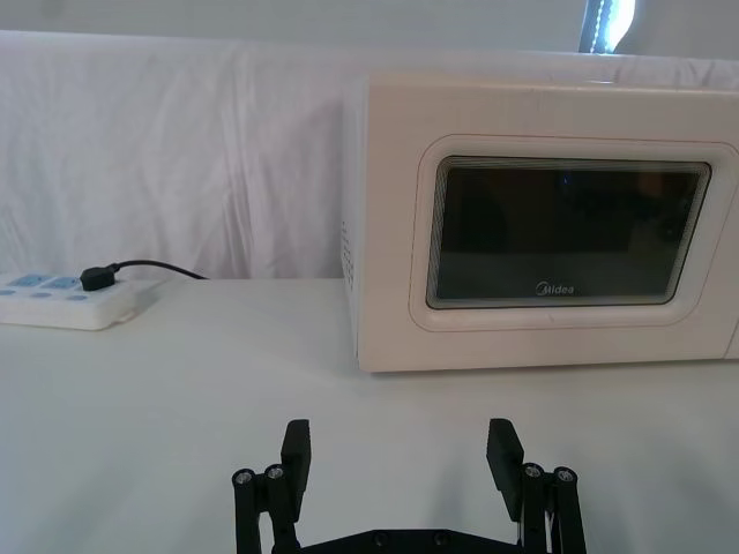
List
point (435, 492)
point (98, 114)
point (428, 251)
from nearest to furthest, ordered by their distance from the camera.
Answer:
point (435, 492), point (428, 251), point (98, 114)

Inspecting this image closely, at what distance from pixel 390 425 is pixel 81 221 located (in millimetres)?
542

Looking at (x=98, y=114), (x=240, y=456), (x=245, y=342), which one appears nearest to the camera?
(x=240, y=456)

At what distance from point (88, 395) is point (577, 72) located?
703mm

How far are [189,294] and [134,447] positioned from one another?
0.912 ft

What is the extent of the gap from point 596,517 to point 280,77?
1.904ft

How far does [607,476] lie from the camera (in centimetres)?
30.7

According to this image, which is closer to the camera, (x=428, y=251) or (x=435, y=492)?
(x=435, y=492)

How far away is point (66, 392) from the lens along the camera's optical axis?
38.0 cm

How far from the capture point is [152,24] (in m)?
0.728

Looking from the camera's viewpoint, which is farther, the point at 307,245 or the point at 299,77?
the point at 307,245

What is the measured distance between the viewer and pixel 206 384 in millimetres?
396

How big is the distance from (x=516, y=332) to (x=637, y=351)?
12.8 centimetres

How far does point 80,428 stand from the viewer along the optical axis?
33.9cm

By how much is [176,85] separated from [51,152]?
0.191m

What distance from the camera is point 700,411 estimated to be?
376mm

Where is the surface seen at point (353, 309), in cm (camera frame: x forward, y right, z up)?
(41.3, -1.8, -3.0)

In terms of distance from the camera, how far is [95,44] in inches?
22.31

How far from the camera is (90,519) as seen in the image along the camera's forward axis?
266 mm

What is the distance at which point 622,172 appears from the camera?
35.4 cm

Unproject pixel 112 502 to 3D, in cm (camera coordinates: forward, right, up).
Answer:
(27.7, -16.0, -13.8)

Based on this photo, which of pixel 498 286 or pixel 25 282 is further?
pixel 25 282

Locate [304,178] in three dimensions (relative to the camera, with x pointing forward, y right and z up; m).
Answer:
(0.647, -0.098, 0.139)
